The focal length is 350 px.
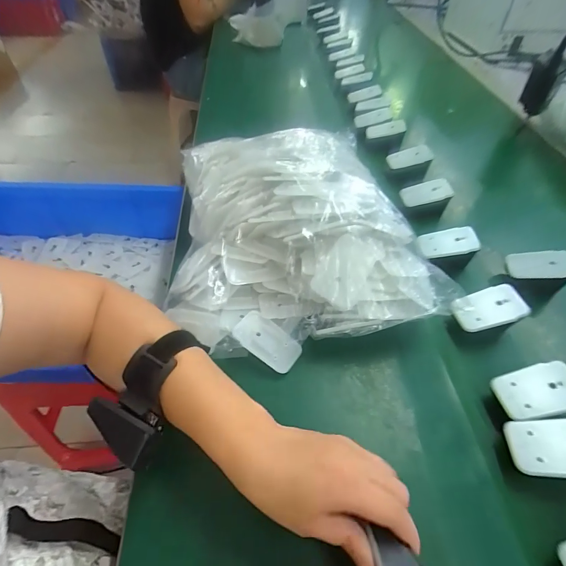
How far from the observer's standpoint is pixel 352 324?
1.110 ft

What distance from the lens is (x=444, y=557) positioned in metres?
0.259

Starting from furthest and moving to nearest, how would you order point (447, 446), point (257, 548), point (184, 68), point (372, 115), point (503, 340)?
point (184, 68), point (372, 115), point (503, 340), point (447, 446), point (257, 548)

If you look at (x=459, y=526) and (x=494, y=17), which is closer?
(x=459, y=526)

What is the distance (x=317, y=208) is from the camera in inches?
13.75

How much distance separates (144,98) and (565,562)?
7.169 ft

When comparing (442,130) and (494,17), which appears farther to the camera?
(442,130)

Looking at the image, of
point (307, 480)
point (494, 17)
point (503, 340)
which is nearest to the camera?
point (307, 480)

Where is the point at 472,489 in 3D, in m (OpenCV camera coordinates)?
(0.151, 0.164, 0.275)

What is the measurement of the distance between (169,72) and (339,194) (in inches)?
46.55

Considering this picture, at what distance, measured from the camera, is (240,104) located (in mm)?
1266

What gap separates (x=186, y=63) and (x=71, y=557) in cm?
132.1

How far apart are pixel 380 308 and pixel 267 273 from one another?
128 mm

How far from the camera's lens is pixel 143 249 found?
74.3 centimetres

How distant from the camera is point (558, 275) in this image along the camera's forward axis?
1.291 feet

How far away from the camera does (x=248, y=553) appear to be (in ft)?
0.851

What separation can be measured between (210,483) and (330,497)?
4.26 inches

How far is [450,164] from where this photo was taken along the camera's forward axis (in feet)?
3.841

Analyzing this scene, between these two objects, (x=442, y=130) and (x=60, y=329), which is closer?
(x=60, y=329)

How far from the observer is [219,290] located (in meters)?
0.343

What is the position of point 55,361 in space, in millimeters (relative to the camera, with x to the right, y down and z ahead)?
(-192, 66, 291)

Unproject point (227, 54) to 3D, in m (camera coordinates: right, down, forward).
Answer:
(-0.170, -0.696, 1.053)

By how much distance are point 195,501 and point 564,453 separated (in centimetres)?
29.2
